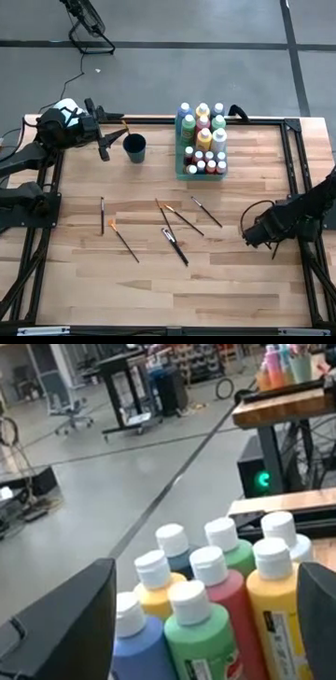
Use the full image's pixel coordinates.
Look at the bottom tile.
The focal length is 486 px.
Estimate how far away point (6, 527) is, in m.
3.869
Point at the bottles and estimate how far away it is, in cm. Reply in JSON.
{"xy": [212, 638], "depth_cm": 33.8}
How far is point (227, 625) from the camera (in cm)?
34.7
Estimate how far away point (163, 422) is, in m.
5.896
